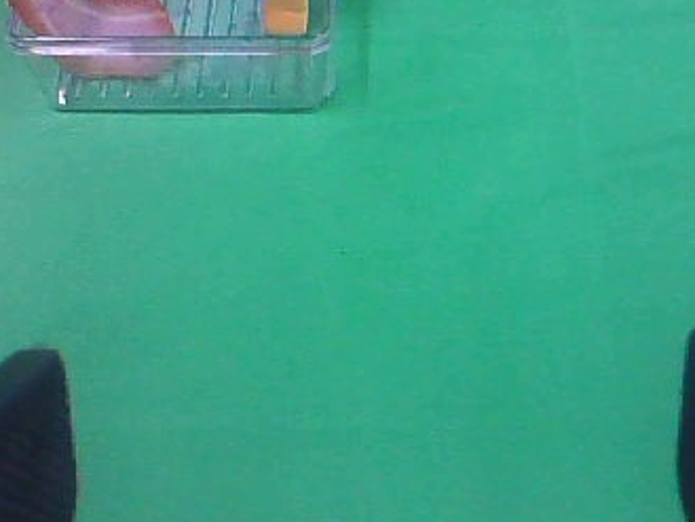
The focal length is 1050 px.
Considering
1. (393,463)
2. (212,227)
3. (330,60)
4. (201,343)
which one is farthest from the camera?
(330,60)

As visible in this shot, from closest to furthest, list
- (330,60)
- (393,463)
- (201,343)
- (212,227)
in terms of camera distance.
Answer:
(393,463)
(201,343)
(212,227)
(330,60)

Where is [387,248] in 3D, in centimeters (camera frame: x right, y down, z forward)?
(1.6, -0.5, 42.0)

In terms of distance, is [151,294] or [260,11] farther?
[260,11]

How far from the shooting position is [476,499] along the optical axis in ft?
1.200

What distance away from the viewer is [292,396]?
38.7 centimetres

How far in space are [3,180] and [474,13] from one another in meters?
0.225

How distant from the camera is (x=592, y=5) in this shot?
0.493 metres

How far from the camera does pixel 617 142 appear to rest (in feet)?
1.466

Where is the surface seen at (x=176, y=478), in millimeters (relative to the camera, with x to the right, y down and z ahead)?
(-58, 73, 372)

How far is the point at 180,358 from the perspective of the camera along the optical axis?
0.396 m

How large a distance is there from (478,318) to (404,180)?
7.0 cm

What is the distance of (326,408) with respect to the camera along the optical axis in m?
0.384

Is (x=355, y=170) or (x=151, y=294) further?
(x=355, y=170)

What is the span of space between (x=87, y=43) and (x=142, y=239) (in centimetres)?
8.6

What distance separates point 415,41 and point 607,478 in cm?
21.5

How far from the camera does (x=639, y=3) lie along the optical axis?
0.493m

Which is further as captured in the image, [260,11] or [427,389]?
[260,11]

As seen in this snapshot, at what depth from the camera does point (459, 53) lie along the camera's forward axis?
18.79 inches

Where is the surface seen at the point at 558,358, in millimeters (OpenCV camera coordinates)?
(77, 35, 393)

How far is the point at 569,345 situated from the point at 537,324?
1.4cm

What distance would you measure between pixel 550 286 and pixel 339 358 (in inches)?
3.40

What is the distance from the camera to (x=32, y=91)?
1.536 ft
